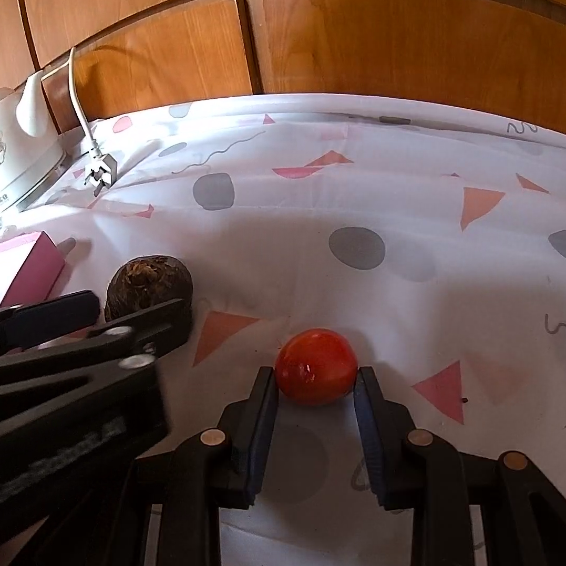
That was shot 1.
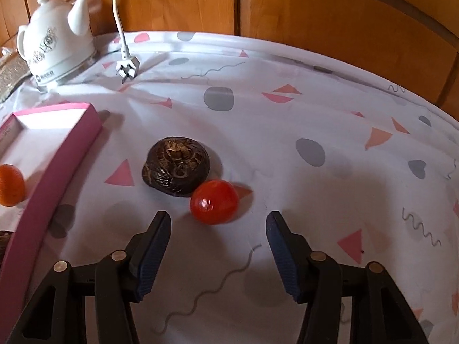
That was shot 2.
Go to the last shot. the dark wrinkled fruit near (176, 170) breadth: 4.5 cm
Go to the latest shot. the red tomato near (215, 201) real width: 3.0 cm
